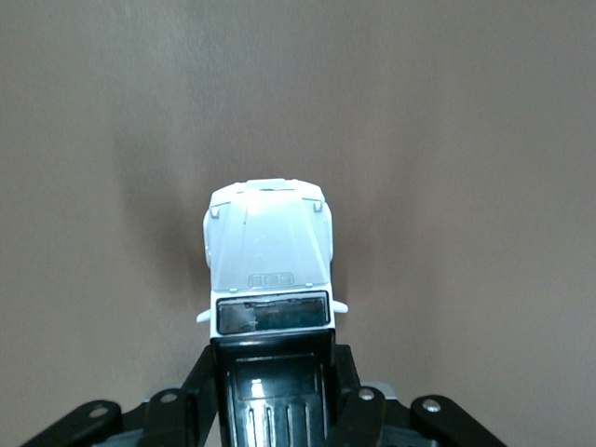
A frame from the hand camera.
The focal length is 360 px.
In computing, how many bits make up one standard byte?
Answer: One standard byte is made up of eight bits.
I'd like to know the distance between the spot at pixel column 491, row 334 and the white jeep toy near column 268, row 262. (in metres) Just the number.
Answer: 0.130
What's the distance between the spot at pixel column 171, row 63 and the spot at pixel column 549, row 340, in metres? Just the number.
Answer: 0.229
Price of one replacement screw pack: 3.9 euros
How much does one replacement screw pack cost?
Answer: One replacement screw pack costs 3.9 euros.
Is the spot at pixel column 383, row 330 in front of the spot at pixel column 171, row 63, as seen from the camera? True or false?
Answer: false
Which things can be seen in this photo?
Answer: A white and black toy car, a pair of black gripper jaws and a plain greyish-brown surface are in view.
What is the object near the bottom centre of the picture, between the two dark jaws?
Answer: It is a toy car with a white hood and a black roof.
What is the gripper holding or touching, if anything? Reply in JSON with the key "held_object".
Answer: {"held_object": "toy car"}
